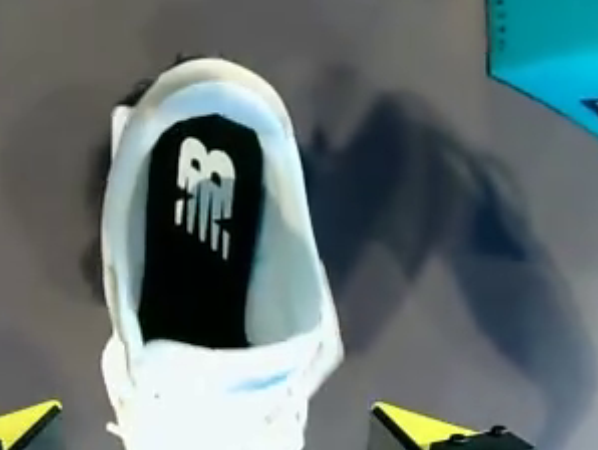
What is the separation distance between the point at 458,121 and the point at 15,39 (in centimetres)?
31.4

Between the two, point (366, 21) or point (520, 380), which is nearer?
point (366, 21)

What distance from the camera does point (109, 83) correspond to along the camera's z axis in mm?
223

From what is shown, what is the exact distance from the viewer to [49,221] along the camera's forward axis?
0.723 feet

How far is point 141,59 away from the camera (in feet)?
0.747

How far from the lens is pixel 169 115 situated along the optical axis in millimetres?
138

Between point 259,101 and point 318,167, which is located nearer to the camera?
point 259,101

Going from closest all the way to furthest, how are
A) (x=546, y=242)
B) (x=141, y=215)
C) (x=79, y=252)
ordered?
(x=141, y=215) < (x=79, y=252) < (x=546, y=242)

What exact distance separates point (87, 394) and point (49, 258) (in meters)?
0.097

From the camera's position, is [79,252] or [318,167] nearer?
[79,252]

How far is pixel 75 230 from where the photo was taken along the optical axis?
0.227 m

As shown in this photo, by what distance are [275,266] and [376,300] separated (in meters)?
0.125

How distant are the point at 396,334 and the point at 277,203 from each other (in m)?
0.172

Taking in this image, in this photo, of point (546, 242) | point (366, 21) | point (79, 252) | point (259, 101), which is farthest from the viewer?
point (546, 242)

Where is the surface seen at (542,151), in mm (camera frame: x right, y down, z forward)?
(230, -70, 344)

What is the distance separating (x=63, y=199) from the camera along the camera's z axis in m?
0.222

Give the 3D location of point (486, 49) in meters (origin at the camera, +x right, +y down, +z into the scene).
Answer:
(0.163, -0.147, 0.311)

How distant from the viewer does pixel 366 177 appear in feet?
0.935

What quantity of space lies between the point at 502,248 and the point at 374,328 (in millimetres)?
139

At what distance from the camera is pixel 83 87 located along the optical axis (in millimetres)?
218

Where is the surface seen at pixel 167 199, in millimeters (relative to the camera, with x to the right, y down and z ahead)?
(-66, -13, 205)

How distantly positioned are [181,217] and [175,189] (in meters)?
0.015

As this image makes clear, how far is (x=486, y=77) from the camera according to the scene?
313 millimetres
